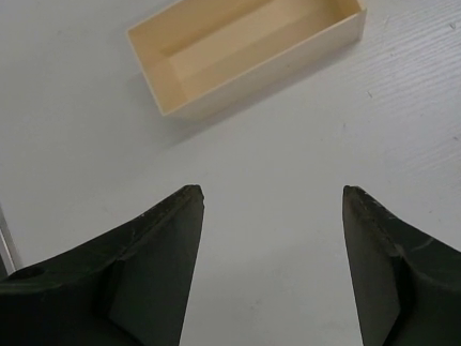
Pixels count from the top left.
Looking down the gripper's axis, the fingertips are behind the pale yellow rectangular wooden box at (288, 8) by 24.7 cm.
